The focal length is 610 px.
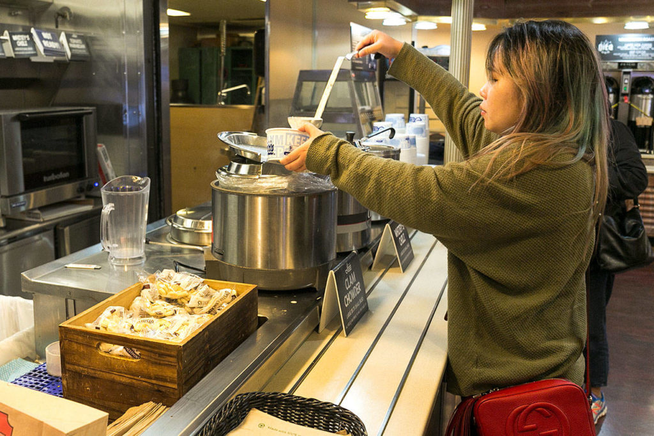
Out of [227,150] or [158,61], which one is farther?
[227,150]

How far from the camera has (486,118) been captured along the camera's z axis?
1341mm

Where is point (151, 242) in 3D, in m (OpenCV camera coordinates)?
(-0.56, 0.08, 1.95)

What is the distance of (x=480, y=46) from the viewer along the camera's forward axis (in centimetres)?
877

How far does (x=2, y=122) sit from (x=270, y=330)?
232cm

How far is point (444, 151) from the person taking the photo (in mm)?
3328

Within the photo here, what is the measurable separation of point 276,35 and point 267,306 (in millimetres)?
2760

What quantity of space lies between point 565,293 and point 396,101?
4.10 meters

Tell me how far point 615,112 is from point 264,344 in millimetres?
6937

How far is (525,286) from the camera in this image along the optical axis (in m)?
1.31

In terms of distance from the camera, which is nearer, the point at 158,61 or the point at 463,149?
the point at 463,149

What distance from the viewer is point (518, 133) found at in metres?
1.26

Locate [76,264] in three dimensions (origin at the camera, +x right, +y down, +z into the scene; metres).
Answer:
(-0.68, 0.13, 1.67)

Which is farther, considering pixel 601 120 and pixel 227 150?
pixel 227 150

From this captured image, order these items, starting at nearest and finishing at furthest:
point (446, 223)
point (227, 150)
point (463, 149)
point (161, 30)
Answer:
point (446, 223)
point (463, 149)
point (161, 30)
point (227, 150)

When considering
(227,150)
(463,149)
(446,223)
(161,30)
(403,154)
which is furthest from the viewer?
(227,150)

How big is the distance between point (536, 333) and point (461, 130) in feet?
2.14

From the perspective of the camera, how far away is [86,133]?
3686 millimetres

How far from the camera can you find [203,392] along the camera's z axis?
1.09 meters

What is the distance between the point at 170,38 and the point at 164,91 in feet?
15.0

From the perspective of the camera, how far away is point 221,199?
1493 millimetres

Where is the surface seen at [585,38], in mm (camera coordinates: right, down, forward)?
(546, -379, 1289)

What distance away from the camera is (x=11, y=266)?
10.4 feet
